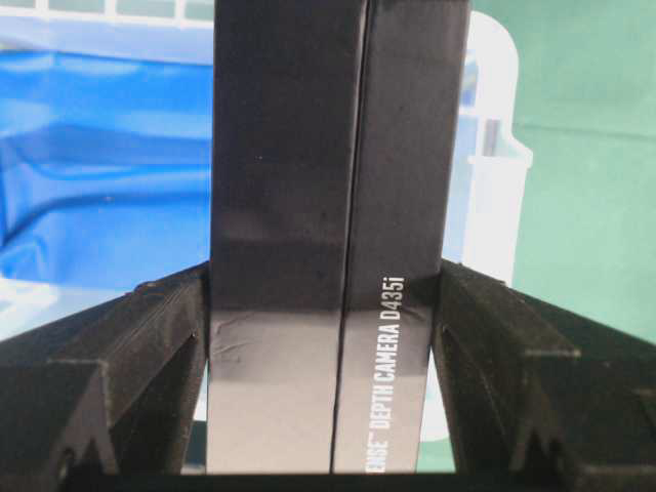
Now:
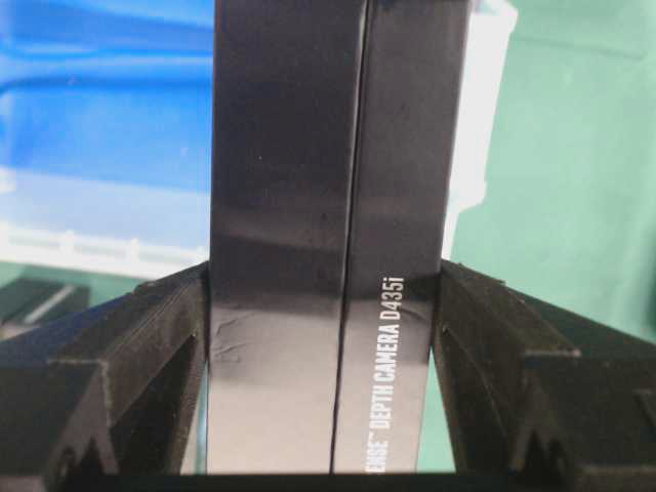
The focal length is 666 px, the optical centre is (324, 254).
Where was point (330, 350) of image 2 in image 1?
moved
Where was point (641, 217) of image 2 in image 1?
out of view
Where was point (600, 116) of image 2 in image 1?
[628, 200]
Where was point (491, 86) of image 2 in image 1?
[512, 222]
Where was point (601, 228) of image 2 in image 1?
[636, 310]
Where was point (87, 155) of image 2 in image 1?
[122, 269]
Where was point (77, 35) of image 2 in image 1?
[107, 156]
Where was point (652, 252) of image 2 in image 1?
out of view
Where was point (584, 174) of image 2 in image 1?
[615, 258]
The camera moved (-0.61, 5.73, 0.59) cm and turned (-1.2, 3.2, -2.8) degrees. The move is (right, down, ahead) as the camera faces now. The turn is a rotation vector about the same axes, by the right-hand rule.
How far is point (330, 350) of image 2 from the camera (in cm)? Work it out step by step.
Match in image 1: it moved, so can't triangulate
Depth ≈ 15.0 cm
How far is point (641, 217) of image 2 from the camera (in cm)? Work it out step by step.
Match in image 1: out of view, so can't triangulate
Depth ≈ 46.2 cm
